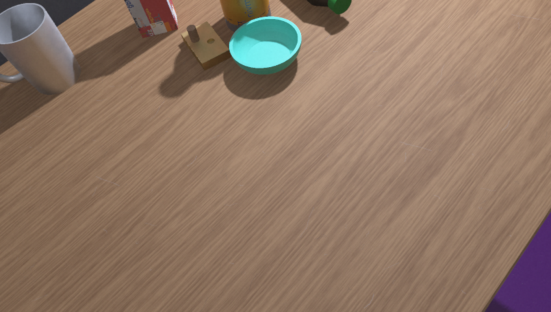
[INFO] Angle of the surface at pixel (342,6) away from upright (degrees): 0°
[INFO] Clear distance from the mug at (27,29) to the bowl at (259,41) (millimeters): 218 millimetres
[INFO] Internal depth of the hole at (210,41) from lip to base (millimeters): 5 millimetres
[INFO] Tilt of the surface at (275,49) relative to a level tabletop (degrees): 0°
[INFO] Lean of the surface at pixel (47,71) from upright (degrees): 3°
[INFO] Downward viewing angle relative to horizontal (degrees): 56°
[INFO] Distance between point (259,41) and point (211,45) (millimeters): 65 millimetres
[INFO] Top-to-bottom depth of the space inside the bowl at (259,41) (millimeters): 25 millimetres
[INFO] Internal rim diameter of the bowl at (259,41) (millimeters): 85 millimetres
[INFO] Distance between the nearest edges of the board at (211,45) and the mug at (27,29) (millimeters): 149 millimetres
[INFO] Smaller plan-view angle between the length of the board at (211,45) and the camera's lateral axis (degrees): 60°
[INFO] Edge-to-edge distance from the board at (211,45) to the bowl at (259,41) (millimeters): 9 millimetres
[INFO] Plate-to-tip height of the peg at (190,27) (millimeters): 21 millimetres
